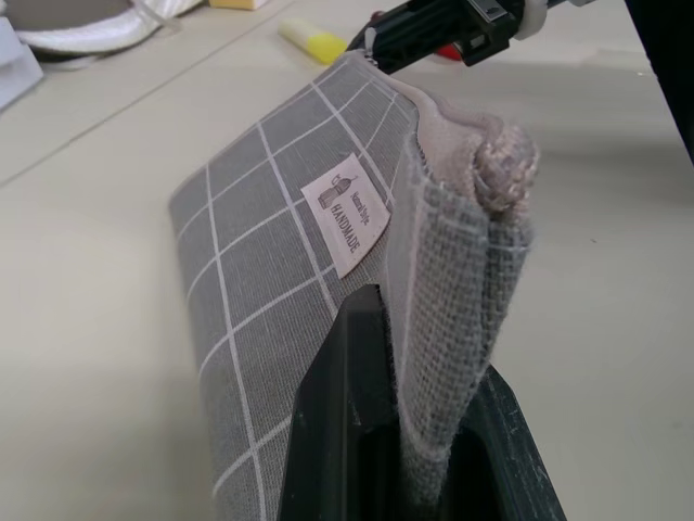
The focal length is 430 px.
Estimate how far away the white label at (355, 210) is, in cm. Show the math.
Actual size ≈ 2.1 cm
Endpoints: (321, 230), (379, 197)
Size in pixels = √((379 - 321)² + (230 - 197)²) = 67 px
Depth = focal length × actual size / size in pixels = 430 × 2.1 / 67 = 13.5 cm
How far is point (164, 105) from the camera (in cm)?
31.4
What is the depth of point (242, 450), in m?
0.111
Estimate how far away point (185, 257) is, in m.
0.182
